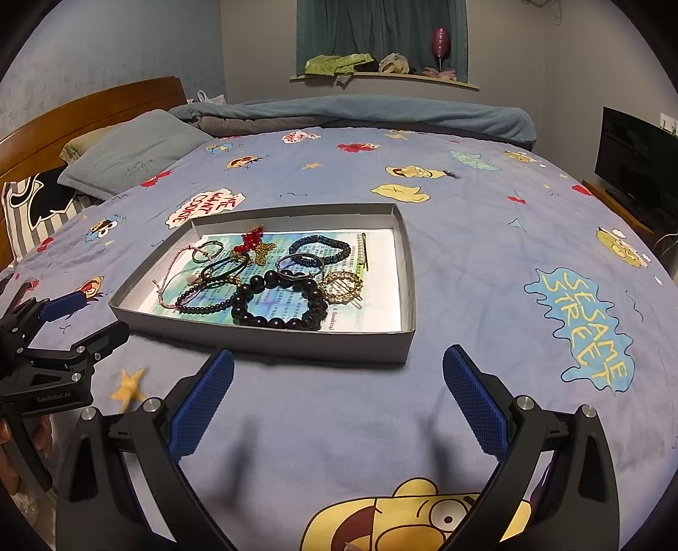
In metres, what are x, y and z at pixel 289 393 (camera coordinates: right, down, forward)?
(-0.031, 0.077, 0.161)

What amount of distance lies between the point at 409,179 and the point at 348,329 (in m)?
0.375

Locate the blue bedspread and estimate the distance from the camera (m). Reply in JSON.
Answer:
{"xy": [466, 221], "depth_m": 0.325}

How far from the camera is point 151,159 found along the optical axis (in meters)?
0.723

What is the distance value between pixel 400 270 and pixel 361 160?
0.447 m

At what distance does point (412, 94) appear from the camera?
5.643 feet

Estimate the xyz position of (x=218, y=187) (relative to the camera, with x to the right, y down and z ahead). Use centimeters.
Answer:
(-26.7, -20.7, 52.5)

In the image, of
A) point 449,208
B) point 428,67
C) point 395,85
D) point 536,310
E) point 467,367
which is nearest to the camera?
point 467,367

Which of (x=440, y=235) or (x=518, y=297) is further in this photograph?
(x=440, y=235)

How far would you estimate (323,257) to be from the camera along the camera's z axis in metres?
0.278

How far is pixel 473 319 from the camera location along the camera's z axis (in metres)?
0.193

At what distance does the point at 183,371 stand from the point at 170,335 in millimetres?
38

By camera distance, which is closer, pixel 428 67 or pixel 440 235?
pixel 440 235

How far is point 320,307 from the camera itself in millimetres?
209

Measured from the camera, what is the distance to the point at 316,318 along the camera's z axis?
0.204 m

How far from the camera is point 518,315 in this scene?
19.0 centimetres

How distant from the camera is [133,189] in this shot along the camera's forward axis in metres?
0.589

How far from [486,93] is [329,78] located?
136.0cm

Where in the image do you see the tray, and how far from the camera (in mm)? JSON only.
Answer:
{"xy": [297, 339], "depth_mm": 164}
